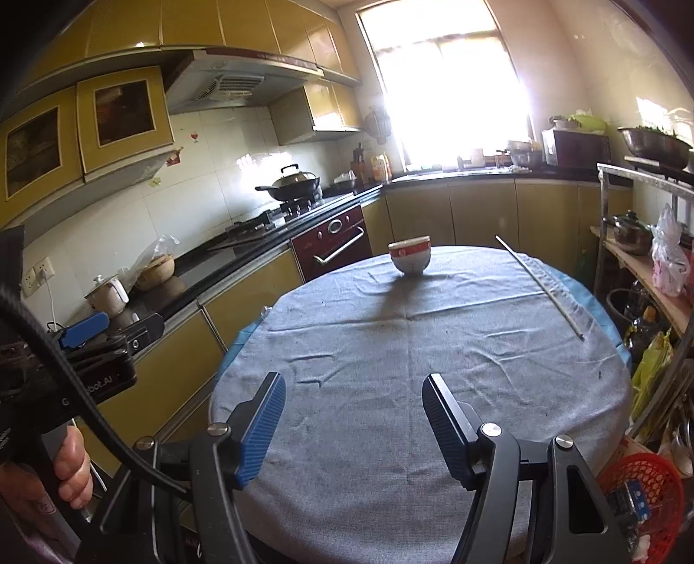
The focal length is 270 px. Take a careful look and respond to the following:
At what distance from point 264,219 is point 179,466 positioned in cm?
116.2

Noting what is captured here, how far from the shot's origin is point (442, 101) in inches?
62.38

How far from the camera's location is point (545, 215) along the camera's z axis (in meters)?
1.207

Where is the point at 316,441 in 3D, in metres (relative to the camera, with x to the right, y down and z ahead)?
(-0.050, 0.194, 0.345)

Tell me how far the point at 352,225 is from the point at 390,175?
1046 mm

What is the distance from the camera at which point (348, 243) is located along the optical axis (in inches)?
49.22

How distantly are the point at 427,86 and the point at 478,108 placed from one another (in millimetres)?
447

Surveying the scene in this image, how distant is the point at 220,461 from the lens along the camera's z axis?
66 mm

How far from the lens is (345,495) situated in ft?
0.859

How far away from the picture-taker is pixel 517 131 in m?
1.466

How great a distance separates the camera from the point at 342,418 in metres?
0.372

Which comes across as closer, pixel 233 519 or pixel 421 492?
pixel 233 519

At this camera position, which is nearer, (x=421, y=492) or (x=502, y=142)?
(x=421, y=492)

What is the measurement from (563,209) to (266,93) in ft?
6.284

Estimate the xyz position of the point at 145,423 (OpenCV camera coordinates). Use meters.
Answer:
(-0.539, 0.307, 0.491)

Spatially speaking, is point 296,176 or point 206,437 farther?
point 296,176

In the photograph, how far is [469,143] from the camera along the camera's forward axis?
1.687 meters

